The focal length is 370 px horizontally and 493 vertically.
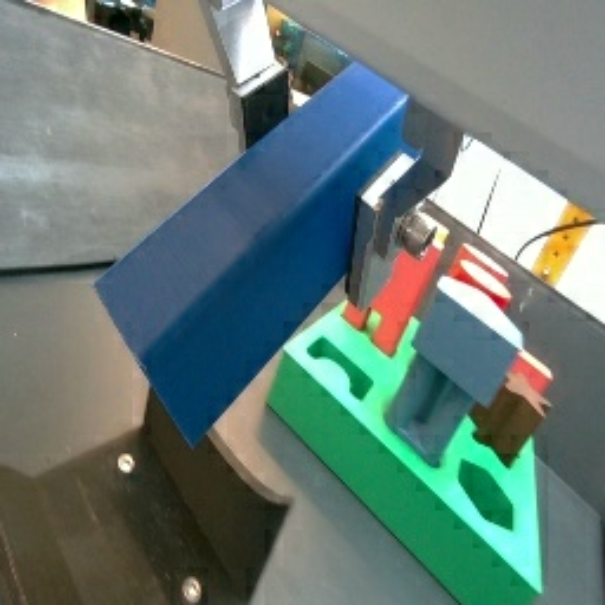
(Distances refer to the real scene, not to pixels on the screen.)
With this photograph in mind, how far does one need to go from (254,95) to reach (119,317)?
85mm

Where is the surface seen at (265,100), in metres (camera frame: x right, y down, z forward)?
(-0.012, -0.062, 0.151)

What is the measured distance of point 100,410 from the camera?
0.271m

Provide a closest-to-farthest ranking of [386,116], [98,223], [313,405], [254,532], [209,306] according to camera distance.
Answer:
[209,306] < [386,116] < [254,532] < [313,405] < [98,223]

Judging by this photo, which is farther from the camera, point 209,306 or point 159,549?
point 159,549

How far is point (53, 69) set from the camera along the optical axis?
0.373m

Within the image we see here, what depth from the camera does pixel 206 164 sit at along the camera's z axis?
1.663 feet

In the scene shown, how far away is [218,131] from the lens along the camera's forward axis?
1.757ft

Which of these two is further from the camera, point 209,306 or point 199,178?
point 199,178

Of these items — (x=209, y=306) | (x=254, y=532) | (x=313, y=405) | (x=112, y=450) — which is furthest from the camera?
(x=313, y=405)

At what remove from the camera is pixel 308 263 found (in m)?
0.130

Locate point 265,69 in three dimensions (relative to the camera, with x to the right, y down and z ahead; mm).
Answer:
(-12, -72, 151)

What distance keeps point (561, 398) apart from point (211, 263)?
0.522m

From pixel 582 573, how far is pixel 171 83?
0.626 metres

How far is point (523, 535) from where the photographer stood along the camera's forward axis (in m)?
0.284

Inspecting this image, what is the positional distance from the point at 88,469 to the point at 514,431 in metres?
0.347

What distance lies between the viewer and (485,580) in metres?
0.269

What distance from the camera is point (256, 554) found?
0.205 metres

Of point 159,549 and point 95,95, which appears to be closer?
point 159,549

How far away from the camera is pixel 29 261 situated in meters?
0.330

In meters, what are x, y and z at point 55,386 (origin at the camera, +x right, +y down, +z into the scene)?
(-0.177, 0.046, 0.269)

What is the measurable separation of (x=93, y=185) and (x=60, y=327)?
132 millimetres

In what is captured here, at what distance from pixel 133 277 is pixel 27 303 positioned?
0.883 ft
